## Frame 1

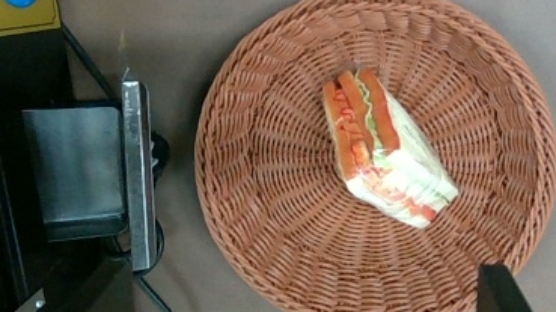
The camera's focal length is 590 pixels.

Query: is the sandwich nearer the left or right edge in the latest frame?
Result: right
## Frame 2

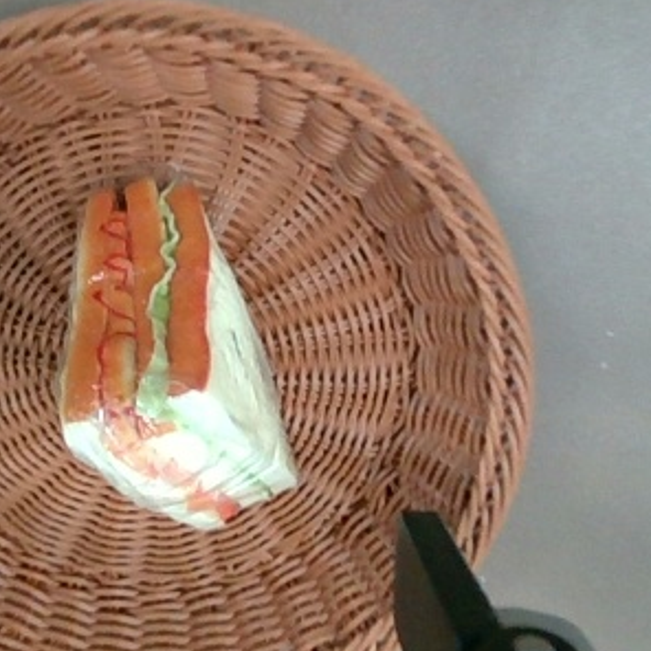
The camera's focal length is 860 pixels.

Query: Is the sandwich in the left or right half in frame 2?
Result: left
